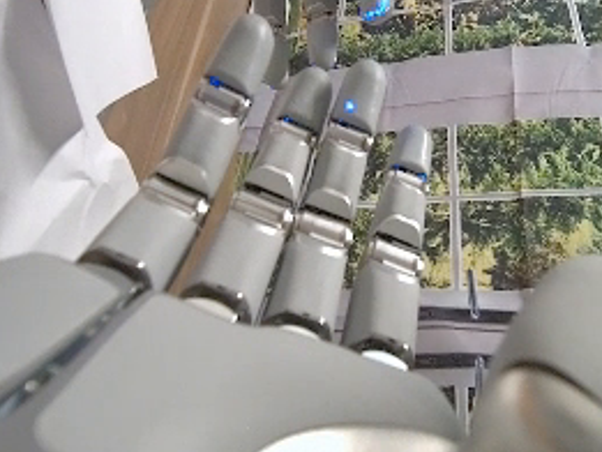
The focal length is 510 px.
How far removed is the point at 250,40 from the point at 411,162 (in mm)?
57

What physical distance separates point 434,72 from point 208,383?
2.456 feet

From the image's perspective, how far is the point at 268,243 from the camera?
12.0 cm

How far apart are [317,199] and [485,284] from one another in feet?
1.508

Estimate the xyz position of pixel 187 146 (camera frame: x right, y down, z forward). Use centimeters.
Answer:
(-2.5, -1.7, 12.4)

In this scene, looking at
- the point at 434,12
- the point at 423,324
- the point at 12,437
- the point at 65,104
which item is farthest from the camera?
the point at 434,12

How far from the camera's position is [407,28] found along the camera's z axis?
0.829 meters

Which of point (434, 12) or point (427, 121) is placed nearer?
point (427, 121)

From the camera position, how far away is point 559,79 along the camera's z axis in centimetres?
67.2

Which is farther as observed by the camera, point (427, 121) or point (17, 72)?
point (427, 121)

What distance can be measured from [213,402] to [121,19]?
0.482 m

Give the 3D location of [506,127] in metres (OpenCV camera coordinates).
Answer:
(0.275, -0.121, 0.648)

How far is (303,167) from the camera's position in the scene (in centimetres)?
13.6

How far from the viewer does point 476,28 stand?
0.783 meters

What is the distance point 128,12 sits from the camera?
0.494 meters

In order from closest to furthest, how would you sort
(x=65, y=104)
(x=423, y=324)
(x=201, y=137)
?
(x=201, y=137) → (x=65, y=104) → (x=423, y=324)

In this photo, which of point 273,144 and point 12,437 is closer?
point 12,437

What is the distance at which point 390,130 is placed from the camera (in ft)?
2.308

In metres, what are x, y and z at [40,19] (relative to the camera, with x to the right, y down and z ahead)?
(-0.168, -0.126, 0.361)

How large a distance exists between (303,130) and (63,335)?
0.286 feet

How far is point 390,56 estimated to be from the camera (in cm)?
79.7

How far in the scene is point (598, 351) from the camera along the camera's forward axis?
4.5cm
